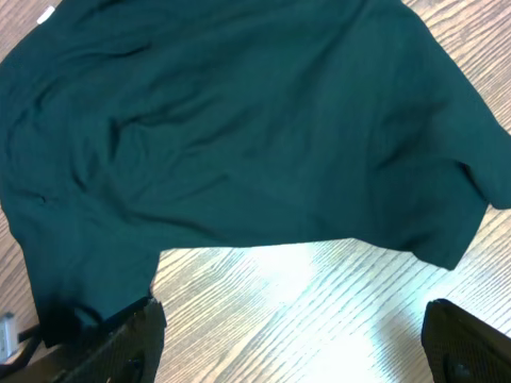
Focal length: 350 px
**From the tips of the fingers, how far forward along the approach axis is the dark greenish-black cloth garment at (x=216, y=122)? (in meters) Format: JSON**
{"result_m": 0.32}

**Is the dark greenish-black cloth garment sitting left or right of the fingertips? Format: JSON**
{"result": "left"}

